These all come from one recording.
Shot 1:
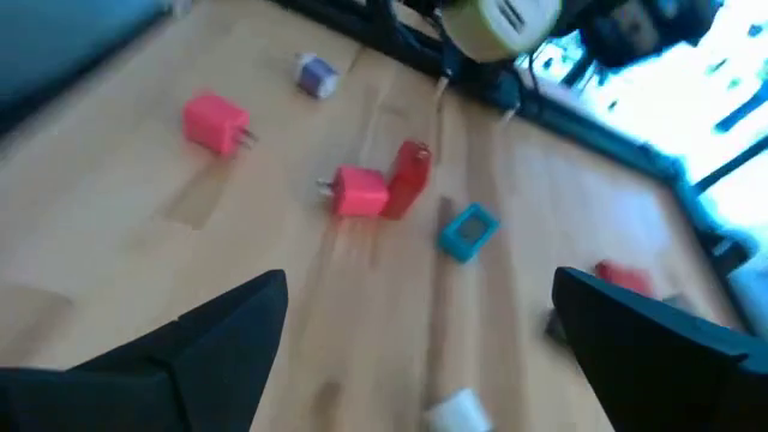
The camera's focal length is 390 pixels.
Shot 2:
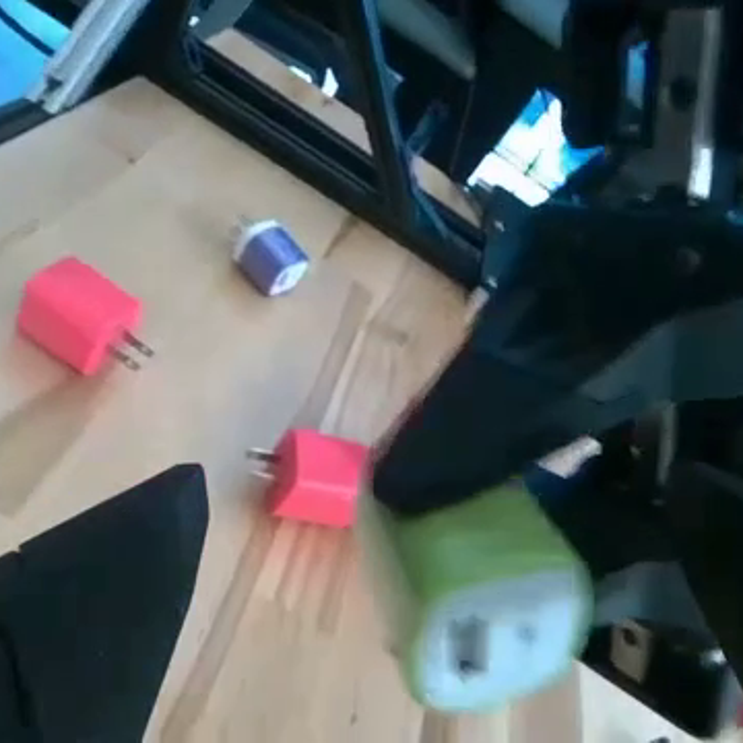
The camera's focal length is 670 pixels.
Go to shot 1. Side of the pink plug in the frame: left.
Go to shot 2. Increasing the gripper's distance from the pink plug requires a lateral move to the right.
